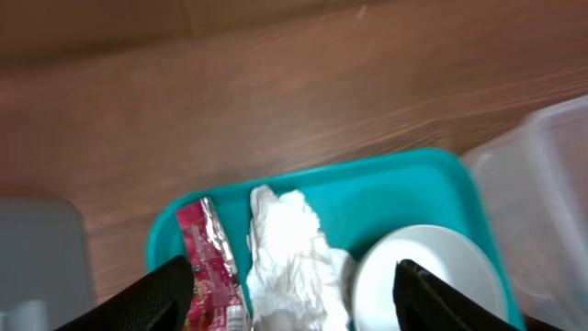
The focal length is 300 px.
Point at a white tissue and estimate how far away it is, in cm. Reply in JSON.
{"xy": [300, 274], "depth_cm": 23.3}
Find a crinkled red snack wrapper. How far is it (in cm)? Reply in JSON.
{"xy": [217, 313], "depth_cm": 23.6}
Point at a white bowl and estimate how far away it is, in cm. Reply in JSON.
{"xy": [427, 244], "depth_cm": 25.9}
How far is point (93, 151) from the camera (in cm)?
26.4
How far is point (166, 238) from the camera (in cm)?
24.8
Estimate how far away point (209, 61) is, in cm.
29.5
